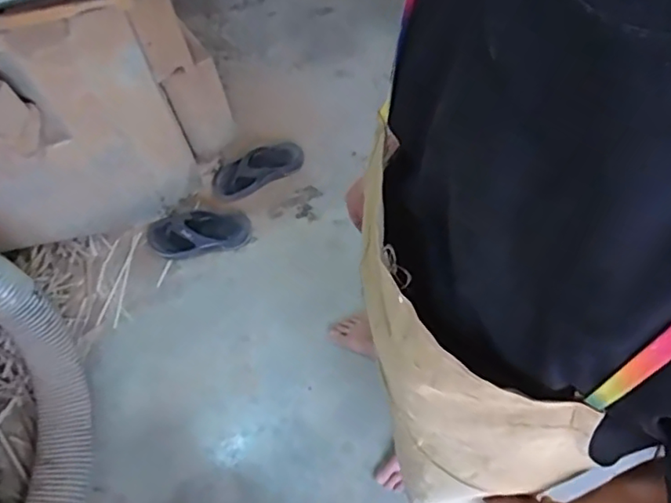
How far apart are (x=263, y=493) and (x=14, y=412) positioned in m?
0.659

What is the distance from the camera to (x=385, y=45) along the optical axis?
1.937 metres

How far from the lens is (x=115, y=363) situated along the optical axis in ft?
4.918

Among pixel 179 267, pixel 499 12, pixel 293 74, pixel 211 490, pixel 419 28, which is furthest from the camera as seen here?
pixel 293 74

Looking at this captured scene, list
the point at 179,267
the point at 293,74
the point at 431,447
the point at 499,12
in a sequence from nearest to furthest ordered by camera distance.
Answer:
the point at 499,12 < the point at 431,447 < the point at 179,267 < the point at 293,74

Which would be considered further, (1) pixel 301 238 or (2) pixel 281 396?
(1) pixel 301 238

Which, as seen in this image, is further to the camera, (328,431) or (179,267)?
(179,267)

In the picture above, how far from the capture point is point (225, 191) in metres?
1.712

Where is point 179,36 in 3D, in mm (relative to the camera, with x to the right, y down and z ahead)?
(-361, -497, 1327)

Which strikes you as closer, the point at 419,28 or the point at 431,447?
the point at 419,28

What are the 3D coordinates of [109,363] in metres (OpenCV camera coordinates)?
(-0.588, 0.293, 1.501)

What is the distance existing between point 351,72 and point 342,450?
47.10 inches

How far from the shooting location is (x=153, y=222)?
1681mm

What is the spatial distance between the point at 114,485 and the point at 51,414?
224 mm

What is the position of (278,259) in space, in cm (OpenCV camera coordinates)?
(-16.3, 2.4, 164.2)

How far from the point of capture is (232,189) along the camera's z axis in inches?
67.22

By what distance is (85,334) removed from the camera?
1549mm

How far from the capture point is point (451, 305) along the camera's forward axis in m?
0.311

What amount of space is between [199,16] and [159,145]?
0.848 m

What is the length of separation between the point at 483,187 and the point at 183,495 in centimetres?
133.4

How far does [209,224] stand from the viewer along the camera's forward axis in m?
1.648

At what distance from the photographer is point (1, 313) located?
1.254m

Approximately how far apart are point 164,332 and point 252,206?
0.432 meters
